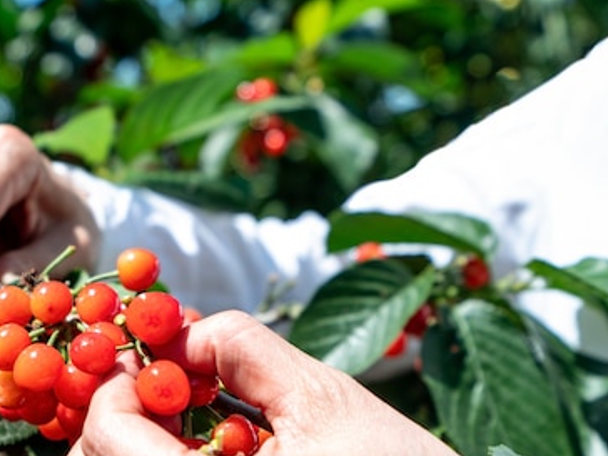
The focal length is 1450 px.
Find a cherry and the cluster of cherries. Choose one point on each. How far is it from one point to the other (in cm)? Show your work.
Cherry: pixel (154, 318), depth ≈ 47.3 cm
Cluster of cherries: pixel (89, 348), depth ≈ 47.1 cm
Difference in the image plane ≈ 2.3 cm
Depth difference = 47.3 - 47.1 = 0.2 cm
Straight-line distance = sqrt(difference in the image plane^2 + depth difference^2) = sqrt(2.3^2 + 0.2^2) = 2.3 cm
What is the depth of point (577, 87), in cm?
64.9
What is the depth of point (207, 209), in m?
0.781
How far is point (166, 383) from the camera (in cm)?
46.0
